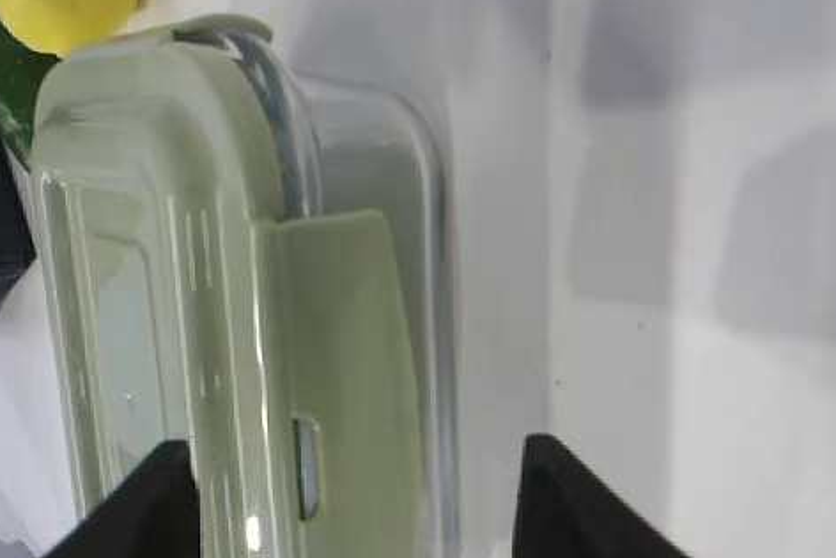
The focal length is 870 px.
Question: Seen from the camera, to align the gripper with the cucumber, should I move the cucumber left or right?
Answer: right

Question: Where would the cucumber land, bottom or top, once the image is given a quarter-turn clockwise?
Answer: top

